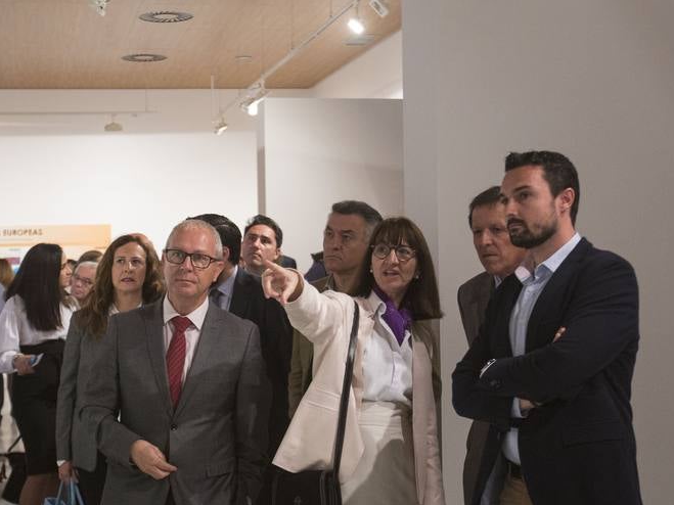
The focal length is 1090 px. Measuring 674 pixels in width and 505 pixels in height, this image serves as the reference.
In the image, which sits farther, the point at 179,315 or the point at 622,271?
the point at 179,315

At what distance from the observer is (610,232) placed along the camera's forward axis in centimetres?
457

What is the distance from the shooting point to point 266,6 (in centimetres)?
1164

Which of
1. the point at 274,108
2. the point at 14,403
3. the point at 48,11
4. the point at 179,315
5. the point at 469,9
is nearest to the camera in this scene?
the point at 179,315

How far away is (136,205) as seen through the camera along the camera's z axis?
16090mm

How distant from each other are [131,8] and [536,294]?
30.1 feet

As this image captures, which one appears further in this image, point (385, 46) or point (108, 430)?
point (385, 46)

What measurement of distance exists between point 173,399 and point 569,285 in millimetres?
1239

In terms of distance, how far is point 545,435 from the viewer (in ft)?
9.44

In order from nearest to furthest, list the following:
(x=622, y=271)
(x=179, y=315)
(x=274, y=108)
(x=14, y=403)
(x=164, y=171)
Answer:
1. (x=622, y=271)
2. (x=179, y=315)
3. (x=14, y=403)
4. (x=274, y=108)
5. (x=164, y=171)

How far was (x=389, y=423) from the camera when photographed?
334cm

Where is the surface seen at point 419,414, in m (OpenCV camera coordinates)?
(0.25, 0.50, 3.34)

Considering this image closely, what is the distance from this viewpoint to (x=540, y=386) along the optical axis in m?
2.79

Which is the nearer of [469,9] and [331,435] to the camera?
[331,435]

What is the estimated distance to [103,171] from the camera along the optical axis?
16001 millimetres

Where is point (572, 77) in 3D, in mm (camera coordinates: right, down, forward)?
(944, -705, 4578)

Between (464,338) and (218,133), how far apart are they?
12.0 metres

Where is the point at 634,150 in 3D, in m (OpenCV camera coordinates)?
(1.20, -0.41, 4.60)

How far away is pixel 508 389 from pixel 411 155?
1.96 metres

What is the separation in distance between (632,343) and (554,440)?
0.34 meters

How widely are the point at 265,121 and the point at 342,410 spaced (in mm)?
6210

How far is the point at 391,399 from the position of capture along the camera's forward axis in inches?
132

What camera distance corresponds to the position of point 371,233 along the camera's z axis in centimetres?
373
